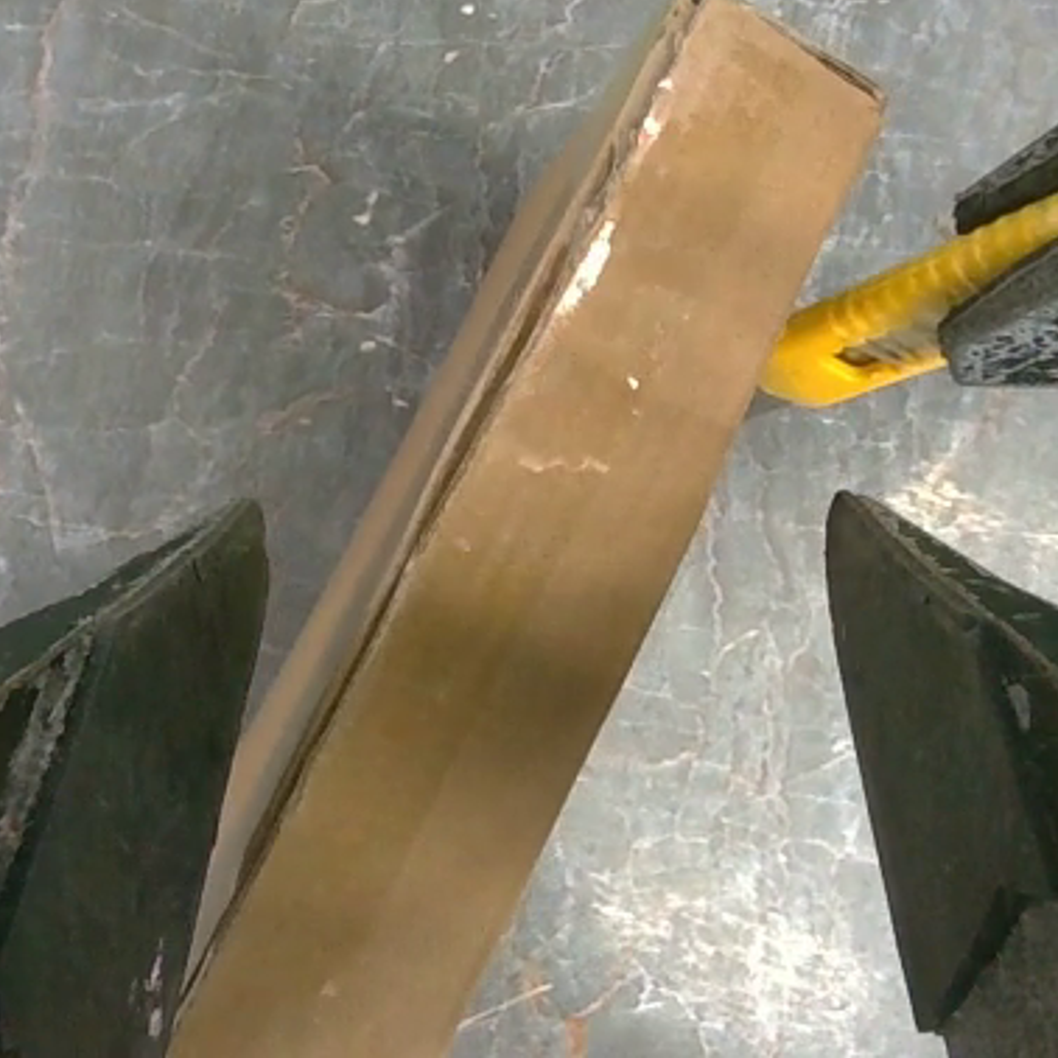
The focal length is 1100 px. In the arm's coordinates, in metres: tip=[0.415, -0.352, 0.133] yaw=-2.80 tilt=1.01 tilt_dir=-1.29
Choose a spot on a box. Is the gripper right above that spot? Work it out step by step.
Box: at (572, 555)
Where the gripper would land: (543, 532)
Gap right in the picture ~ 0.002 m
Gap up in the picture ~ -0.003 m
Picture right, in the arm's axes = (cos(yaw), sin(yaw)) = (cos(-2.80), sin(-2.80)) = (-0.942, -0.335)
Picture up, in the arm's axes = (-sin(yaw), cos(yaw)) = (0.335, -0.942)
Move = gap right * picture right + gap up * picture up = 0.002 * (-0.942, -0.335) + (-0.003) * (0.335, -0.942) = (-0.003, 0.002) m
Goal = tip + move = (0.415, -0.352) + (-0.003, 0.002) = (0.412, -0.350) m
Distance to move = sqrt((-0.003)**2 + 0.002**2) = 0.004 m
Lined up (within 0.02 m)? 0.004 < 0.02, so yes
